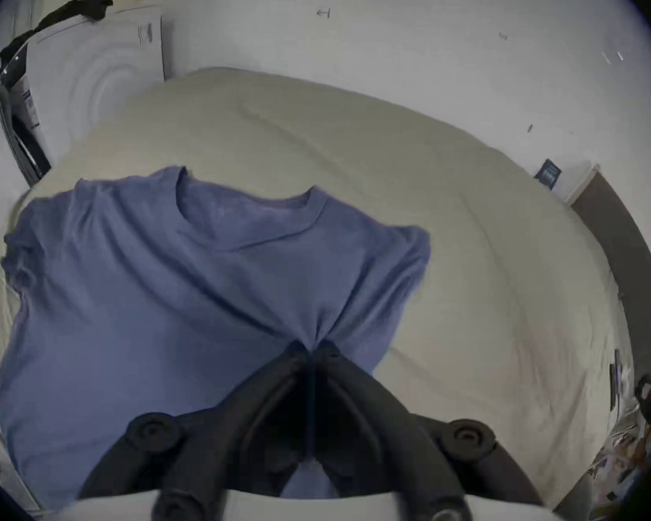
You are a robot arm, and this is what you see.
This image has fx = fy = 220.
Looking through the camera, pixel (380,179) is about 29.9cm away.
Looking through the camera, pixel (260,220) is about 19.6cm away.
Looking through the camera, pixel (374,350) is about 16.5cm away.
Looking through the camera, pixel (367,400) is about 6.6cm away.
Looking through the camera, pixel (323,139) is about 33.4cm away.
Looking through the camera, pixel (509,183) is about 48.8cm away.
